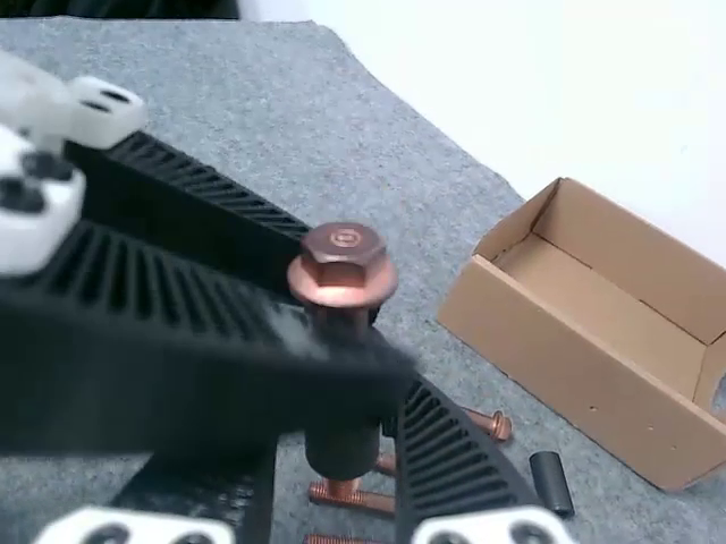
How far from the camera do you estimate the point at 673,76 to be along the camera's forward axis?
1.365 feet

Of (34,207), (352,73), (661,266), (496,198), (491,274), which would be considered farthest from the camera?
(352,73)

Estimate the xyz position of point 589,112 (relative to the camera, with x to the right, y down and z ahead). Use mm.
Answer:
(199, -148, 476)

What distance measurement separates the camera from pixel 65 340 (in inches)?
2.32

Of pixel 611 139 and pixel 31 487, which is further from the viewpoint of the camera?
pixel 611 139

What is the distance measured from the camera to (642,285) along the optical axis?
458 millimetres

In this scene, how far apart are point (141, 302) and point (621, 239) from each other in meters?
0.458

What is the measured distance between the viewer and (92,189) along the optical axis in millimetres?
93

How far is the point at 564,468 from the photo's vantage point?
318 millimetres

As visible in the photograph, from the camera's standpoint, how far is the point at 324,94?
1.902 feet

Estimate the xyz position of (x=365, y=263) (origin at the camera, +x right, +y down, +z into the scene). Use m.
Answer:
(-0.002, -0.002, 0.097)

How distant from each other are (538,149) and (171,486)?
513 millimetres

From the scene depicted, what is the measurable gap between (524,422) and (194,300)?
30.2cm

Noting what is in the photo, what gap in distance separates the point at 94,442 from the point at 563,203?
460 mm

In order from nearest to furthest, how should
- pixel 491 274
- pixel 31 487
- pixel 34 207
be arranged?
1. pixel 34 207
2. pixel 31 487
3. pixel 491 274

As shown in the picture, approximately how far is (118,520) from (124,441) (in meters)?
0.011

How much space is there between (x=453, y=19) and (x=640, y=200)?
0.904 feet

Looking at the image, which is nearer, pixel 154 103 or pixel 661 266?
pixel 661 266

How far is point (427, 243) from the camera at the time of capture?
440 millimetres

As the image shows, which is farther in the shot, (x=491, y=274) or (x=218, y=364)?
(x=491, y=274)

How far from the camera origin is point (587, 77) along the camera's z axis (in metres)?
0.468

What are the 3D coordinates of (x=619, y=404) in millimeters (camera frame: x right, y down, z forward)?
(150, 80, 314)

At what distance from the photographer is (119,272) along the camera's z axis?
0.074 meters
